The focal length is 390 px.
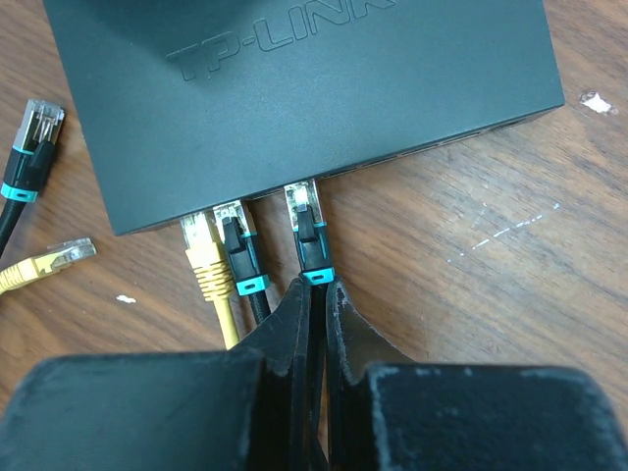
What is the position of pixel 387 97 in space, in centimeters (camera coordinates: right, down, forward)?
(2.0, -4.4, 11.8)

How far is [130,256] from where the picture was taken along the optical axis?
0.172m

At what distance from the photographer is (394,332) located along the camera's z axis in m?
0.156

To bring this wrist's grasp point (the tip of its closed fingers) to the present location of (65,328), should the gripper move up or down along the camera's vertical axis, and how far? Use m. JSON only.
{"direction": "down", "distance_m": 0.023}

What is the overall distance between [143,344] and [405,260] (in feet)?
0.406

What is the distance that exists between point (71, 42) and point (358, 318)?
136 mm

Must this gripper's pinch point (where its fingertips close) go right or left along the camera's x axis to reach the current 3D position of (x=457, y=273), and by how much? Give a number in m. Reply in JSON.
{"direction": "right", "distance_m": 0.054}

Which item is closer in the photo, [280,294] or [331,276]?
[331,276]

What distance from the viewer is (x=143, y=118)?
0.428 ft

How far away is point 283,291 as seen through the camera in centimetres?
16.2

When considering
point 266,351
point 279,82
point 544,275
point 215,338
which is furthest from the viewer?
point 215,338

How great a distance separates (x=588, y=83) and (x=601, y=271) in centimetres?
6.7

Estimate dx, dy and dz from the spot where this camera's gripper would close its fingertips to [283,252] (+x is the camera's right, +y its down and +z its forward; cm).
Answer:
(-1.5, -1.3, 1.0)

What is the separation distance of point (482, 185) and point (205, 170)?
0.329 ft

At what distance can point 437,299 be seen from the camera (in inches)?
5.96

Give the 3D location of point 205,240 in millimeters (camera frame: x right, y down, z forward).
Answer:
(-43, 0, 143)

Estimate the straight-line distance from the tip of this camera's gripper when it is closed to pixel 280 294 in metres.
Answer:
0.021

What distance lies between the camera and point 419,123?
0.119 m

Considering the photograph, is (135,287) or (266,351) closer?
(266,351)

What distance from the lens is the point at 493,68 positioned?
0.113 m

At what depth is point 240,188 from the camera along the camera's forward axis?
0.128 meters

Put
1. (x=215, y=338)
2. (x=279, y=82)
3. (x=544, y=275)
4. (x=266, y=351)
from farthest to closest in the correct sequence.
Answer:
(x=215, y=338) > (x=544, y=275) > (x=279, y=82) > (x=266, y=351)

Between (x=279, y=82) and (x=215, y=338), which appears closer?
(x=279, y=82)

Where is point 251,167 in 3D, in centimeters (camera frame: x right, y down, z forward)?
(-2.3, -2.4, 12.7)

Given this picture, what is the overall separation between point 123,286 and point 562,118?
7.56 inches

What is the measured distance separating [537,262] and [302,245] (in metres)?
0.088

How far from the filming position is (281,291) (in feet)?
0.530
